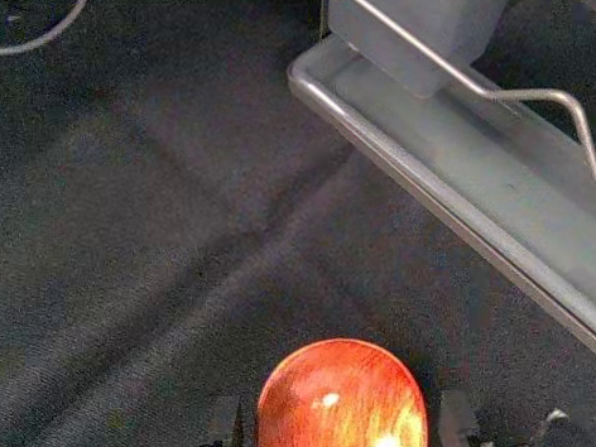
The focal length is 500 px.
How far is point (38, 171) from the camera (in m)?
0.24
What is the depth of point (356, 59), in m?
0.25
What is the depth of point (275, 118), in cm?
25.4
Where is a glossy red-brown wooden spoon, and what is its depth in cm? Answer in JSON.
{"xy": [342, 433], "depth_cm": 18.4}
